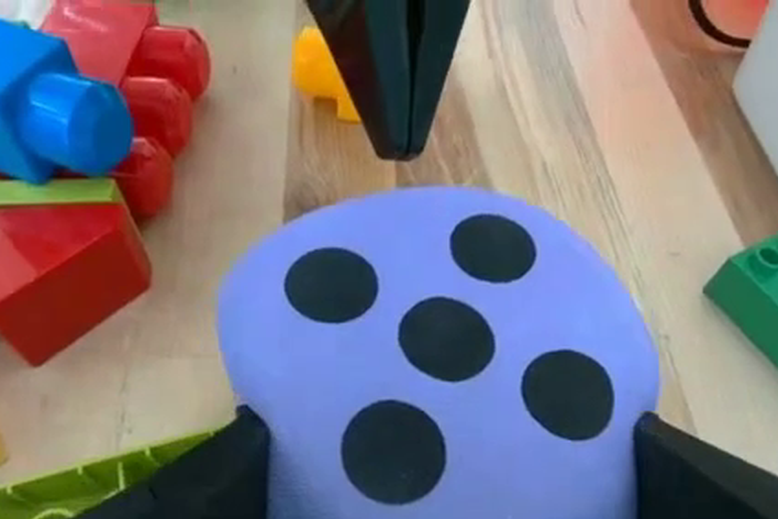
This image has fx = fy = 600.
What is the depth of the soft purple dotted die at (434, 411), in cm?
10.4
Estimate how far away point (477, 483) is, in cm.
9.2
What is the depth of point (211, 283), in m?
0.20
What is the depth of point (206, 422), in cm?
17.8
